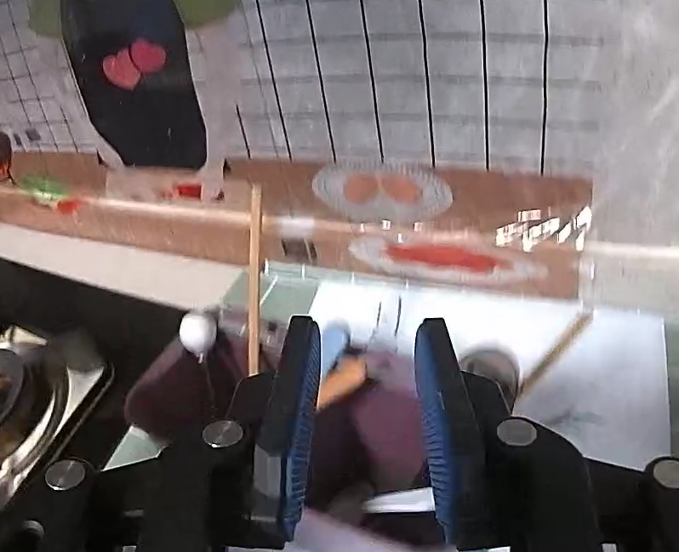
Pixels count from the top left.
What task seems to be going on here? Probably reaching for kitchen items on a counter
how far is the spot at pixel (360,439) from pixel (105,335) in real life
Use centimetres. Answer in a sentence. The vector from pixel (105,335) to the spot at pixel (360,439) has a length of 29.7cm.
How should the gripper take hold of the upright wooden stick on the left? Close the pads gently around its shaft and lift it straight up, without knocking the things around it.
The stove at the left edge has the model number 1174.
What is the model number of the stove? 1174
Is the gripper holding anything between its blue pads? No, the jaws are open and nothing appears to be gripped between them.
